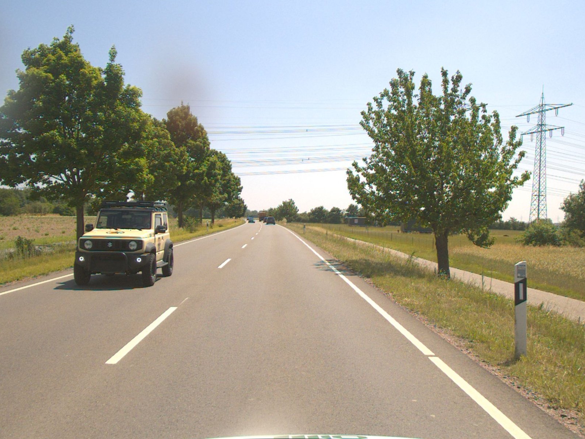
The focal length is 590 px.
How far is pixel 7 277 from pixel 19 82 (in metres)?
16.1

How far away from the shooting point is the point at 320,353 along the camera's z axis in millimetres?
6714

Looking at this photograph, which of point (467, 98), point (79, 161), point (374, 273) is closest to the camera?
point (374, 273)

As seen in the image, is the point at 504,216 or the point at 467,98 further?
the point at 467,98

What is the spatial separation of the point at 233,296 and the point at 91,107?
1873cm

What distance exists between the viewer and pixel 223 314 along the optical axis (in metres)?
9.34

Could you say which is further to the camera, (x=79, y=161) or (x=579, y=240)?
(x=579, y=240)

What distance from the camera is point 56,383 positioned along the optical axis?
537cm

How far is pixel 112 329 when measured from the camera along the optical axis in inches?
314

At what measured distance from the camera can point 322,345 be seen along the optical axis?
7.16 metres

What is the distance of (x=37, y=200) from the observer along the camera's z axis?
27544mm

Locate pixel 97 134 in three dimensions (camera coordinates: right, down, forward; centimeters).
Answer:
(-860, -356, 2596)

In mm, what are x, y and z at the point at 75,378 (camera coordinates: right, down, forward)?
(-2052, 1437, 5583)

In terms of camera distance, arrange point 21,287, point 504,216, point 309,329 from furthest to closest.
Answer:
point 504,216 > point 21,287 > point 309,329

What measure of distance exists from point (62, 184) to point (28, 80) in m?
4.76

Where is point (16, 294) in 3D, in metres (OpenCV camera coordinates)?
(-5.28, 1.37, 11.26)

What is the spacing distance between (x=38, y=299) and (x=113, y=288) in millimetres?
2051

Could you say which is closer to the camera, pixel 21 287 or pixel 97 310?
pixel 97 310

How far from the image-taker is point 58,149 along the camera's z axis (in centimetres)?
2523

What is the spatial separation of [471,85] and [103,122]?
1578 centimetres

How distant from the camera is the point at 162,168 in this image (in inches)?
1643

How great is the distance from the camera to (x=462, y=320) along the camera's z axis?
9.15 metres

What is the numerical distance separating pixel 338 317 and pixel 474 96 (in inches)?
457
